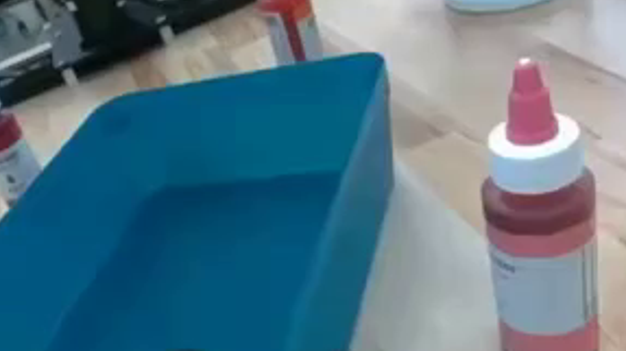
Operator: How far away from the viewer does pixel (358, 301) sit in mm?
Robot: 319
Operator: Seen from the camera, which is farther off, pixel (105, 94) or pixel (400, 129)?
Robot: pixel (105, 94)
Operator: Pixel (51, 186) to pixel (210, 262), how far in mm?
Robot: 100
Operator: How far is it from pixel (395, 151) over to pixel (358, 301) in mm?
Robot: 142
Operator: How far from the camera would you say pixel (51, 186) is in mm?
Robot: 386
Operator: Estimate how far pixel (105, 94) lies from pixel (428, 186) in the physical scene. Report lengths in mm.
Robot: 372
Operator: At what distance from the camera does pixel (428, 186) appear in mm?
Robot: 400
Operator: Tell me the distance from the camera to pixel (395, 151). Report lengths in mm.
Robot: 439
